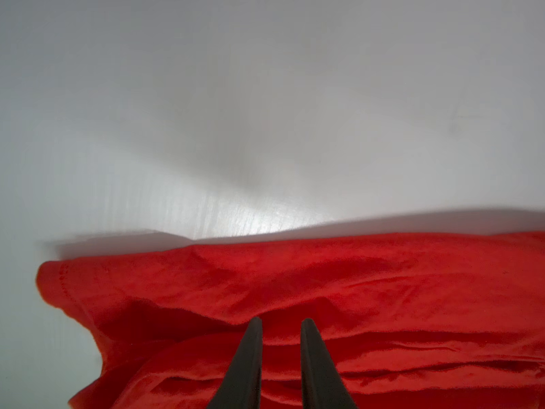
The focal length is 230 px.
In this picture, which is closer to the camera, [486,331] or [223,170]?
[223,170]

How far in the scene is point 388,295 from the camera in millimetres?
153

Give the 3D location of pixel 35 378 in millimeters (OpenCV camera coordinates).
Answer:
(-177, 121, 172)

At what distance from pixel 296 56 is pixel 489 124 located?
0.346 feet

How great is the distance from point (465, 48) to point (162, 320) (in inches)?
8.18

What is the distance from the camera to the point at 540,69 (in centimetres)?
10.7

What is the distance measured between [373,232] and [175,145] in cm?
12.0

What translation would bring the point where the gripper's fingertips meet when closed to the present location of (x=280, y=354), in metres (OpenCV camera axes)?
(0.005, 0.043, 0.056)

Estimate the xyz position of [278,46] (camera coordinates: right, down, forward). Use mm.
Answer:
(2, -61, 94)

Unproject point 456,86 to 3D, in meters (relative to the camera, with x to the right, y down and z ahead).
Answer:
(0.087, -0.052, 0.107)

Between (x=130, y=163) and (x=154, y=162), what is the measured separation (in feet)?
0.037

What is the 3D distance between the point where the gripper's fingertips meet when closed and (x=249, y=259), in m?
0.046

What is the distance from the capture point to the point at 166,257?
0.128 metres

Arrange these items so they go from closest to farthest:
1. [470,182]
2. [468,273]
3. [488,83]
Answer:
[488,83] < [470,182] < [468,273]

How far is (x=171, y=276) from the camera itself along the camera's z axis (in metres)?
0.129

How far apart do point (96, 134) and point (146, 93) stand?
3.0 cm

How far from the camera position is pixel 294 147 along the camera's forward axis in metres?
0.113

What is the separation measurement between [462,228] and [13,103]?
240 mm

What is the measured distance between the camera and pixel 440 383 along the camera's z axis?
20.5 cm

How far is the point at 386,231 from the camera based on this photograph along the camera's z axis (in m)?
0.141

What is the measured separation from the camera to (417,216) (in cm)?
13.8

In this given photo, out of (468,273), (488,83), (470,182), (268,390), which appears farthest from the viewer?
(268,390)

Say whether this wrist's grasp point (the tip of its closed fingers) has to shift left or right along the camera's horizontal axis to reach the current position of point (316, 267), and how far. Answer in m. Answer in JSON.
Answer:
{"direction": "right", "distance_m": 0.026}

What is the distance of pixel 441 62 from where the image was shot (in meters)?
0.102

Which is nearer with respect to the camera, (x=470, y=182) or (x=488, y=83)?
(x=488, y=83)

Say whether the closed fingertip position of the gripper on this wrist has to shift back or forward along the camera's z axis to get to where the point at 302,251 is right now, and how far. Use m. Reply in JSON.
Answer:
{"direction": "forward", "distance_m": 0.039}

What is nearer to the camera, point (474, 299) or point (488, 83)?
point (488, 83)
